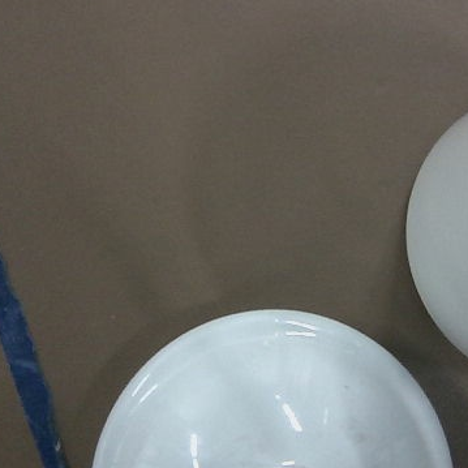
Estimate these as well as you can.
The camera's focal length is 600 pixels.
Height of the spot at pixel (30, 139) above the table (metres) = 0.000
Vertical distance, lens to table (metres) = 0.201
